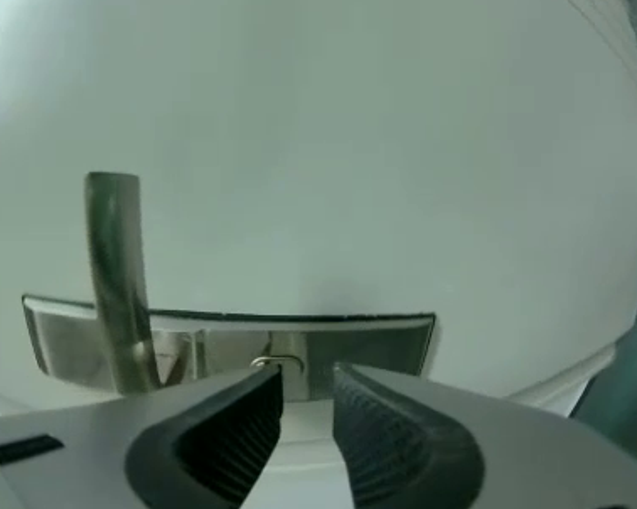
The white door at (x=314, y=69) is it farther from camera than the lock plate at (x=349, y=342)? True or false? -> False.
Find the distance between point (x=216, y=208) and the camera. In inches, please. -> Around 6.9 in.
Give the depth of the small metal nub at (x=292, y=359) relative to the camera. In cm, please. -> Around 20.0 cm.
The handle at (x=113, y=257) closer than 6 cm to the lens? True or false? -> False.
